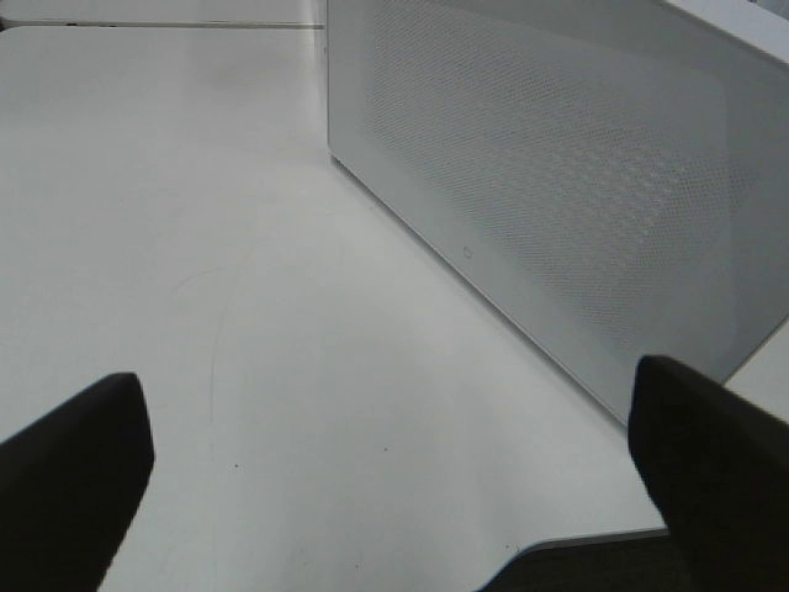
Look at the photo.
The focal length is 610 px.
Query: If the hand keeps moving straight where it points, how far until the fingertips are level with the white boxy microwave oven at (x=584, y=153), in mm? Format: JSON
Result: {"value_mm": 209}
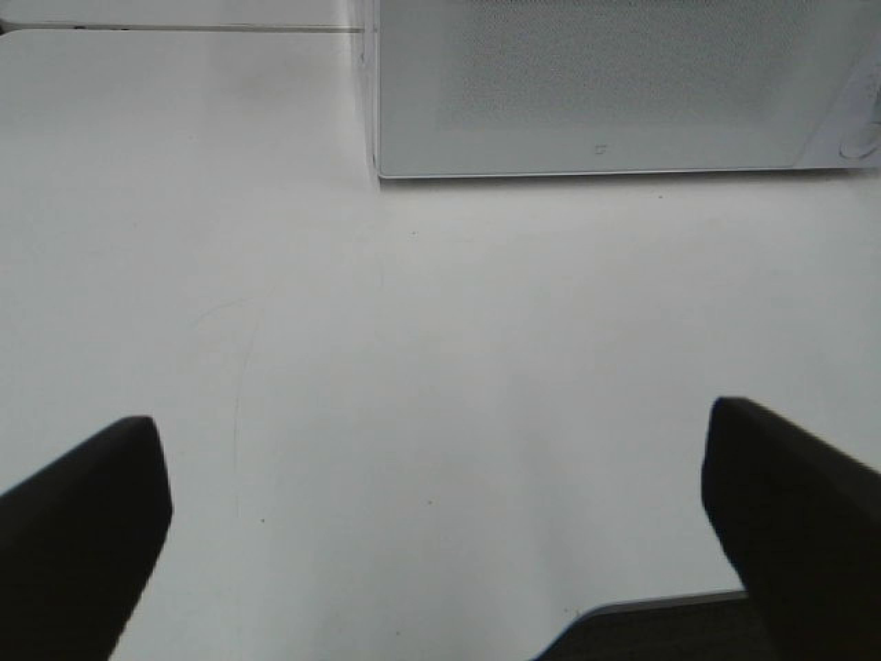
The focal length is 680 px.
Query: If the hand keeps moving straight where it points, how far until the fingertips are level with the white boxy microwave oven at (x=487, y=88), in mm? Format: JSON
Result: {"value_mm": 391}
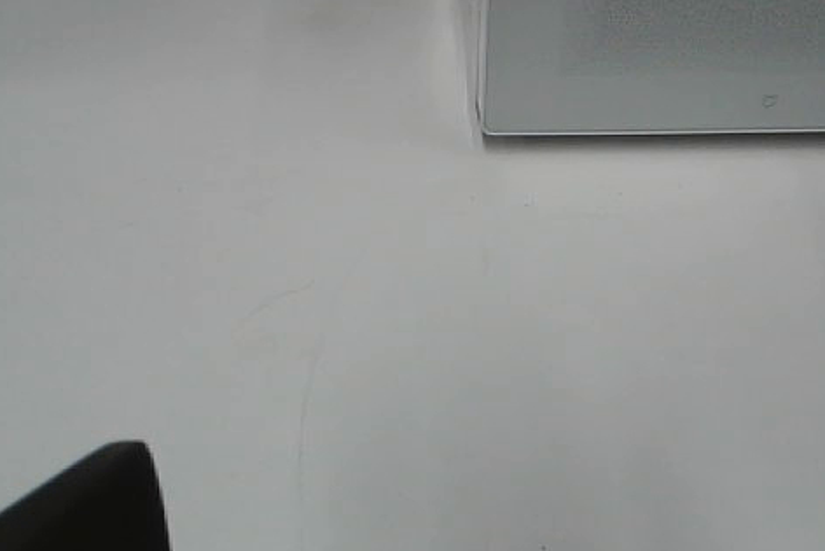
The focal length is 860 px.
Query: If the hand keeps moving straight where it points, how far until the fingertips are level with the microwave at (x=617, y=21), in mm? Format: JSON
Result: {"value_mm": 394}
